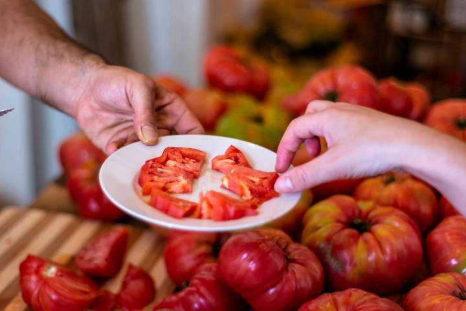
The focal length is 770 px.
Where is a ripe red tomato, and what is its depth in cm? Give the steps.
Position in the image: (363, 244)
Endpoints: (303, 219), (419, 267)
Size in the image = sqrt((419 - 303)^2 + (267 - 219)^2) = 126 px
True size ≈ 11.6 cm
Depth = focal length * true size / size in the image = 770 * 11.6 / 126 = 70.9 cm
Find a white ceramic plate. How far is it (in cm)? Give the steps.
Position in the image: (208, 179)
Endpoints: (99, 175), (299, 193)
Size in the image = sqrt((299 - 99)^2 + (193 - 175)^2) = 201 px
True size ≈ 17.6 cm
Depth = focal length * true size / size in the image = 770 * 17.6 / 201 = 67.4 cm
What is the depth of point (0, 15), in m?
0.926
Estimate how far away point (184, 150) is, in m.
0.720
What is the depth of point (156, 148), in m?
0.730
